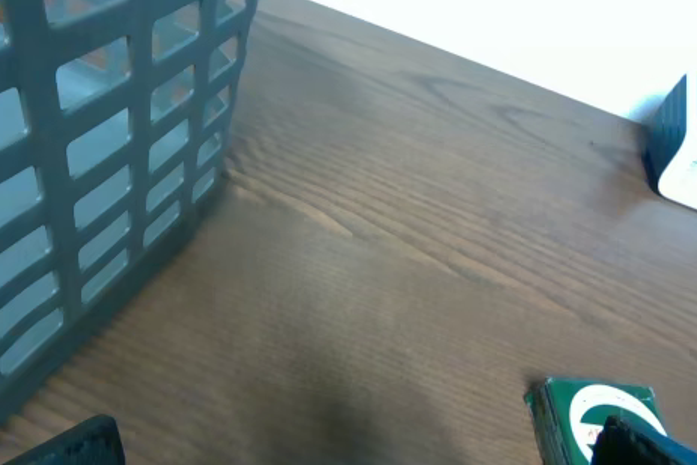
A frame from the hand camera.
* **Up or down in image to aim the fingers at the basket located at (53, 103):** up
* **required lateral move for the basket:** left
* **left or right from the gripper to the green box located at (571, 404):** right
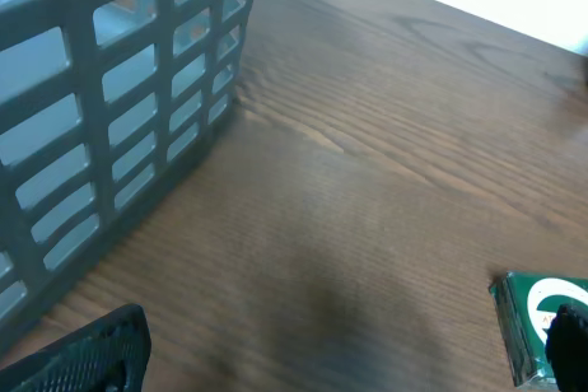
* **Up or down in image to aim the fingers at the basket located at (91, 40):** up
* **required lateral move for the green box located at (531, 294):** right
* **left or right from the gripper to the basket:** left
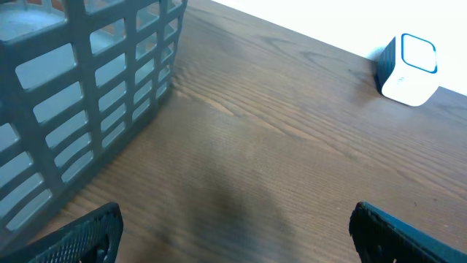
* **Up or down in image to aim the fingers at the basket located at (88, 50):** up
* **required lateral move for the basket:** left
